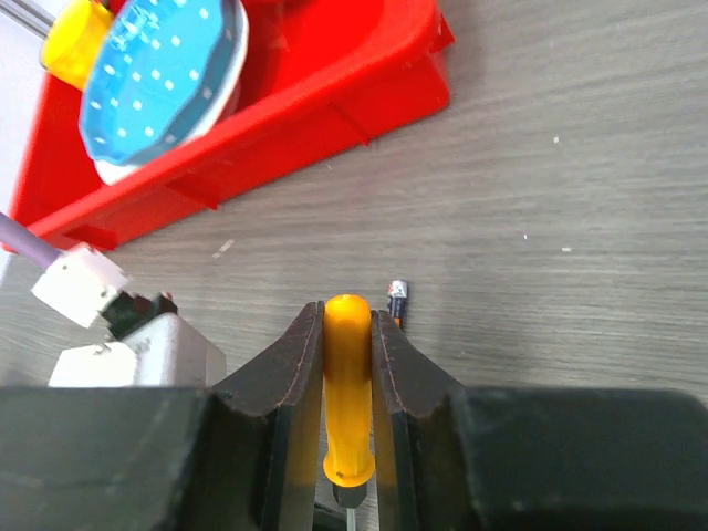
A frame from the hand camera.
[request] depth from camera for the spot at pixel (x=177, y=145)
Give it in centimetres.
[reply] 34.5 cm.
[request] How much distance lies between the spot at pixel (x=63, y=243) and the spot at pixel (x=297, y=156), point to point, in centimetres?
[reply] 25.3 cm.
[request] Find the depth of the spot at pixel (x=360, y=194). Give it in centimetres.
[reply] 29.7 cm.
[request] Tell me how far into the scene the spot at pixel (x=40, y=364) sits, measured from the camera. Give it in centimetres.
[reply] 45.5 cm.
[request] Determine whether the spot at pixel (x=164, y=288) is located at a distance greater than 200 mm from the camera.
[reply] Yes.
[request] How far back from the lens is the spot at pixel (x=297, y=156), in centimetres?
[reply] 30.4 cm.
